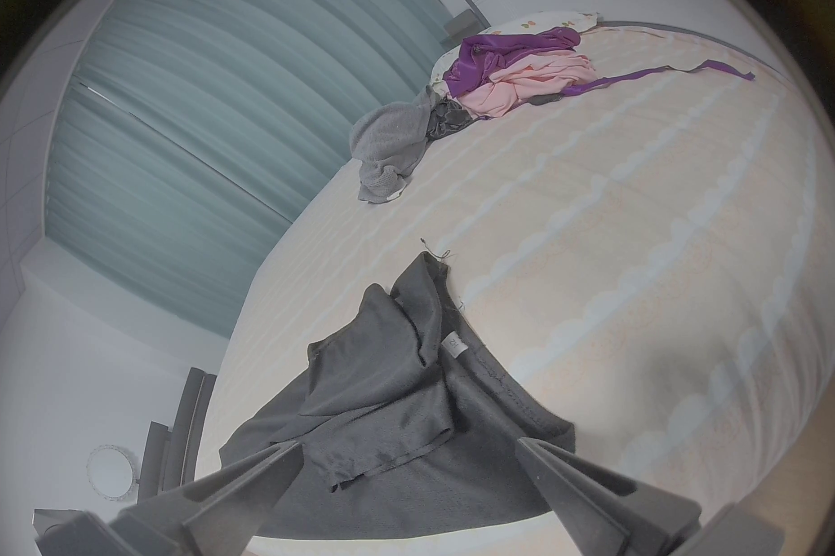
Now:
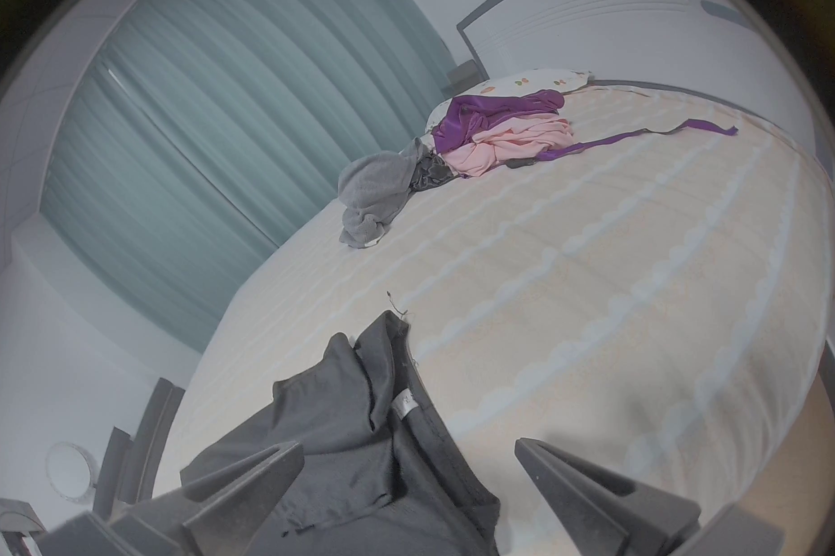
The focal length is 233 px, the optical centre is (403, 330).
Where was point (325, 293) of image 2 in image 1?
[350, 253]
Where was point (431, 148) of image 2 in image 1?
[445, 94]
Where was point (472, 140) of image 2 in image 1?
[489, 80]
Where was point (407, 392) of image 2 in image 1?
[454, 335]
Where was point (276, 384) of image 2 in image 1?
[311, 346]
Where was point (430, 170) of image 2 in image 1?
[446, 116]
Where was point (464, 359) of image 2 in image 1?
[521, 294]
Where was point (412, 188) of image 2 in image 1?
[429, 137]
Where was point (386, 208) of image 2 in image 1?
[404, 159]
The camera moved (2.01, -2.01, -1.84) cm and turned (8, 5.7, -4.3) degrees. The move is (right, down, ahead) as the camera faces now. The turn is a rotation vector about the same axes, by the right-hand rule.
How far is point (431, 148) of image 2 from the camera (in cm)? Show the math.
Same point in image 1: (445, 94)
Lens distortion: too large to triangulate
Depth by eye ≈ 43.0 cm
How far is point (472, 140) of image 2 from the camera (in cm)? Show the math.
Same point in image 1: (489, 80)
Lens distortion: too large to triangulate
Depth by eye ≈ 33.7 cm
